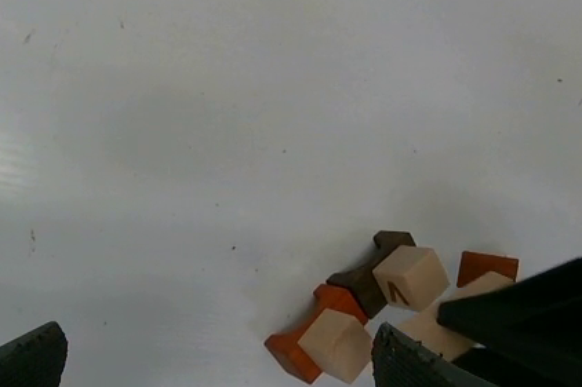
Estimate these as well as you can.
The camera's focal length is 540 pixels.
Euclidean distance the pale tan cube seen at column 337, row 340 to the dark brown block seen at column 357, row 280 = 0.059 meters
width of the pale tan cube seen at column 337, row 340 in scene = 0.041 meters
sensor-to-dark brown block seen at column 357, row 280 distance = 0.353 meters
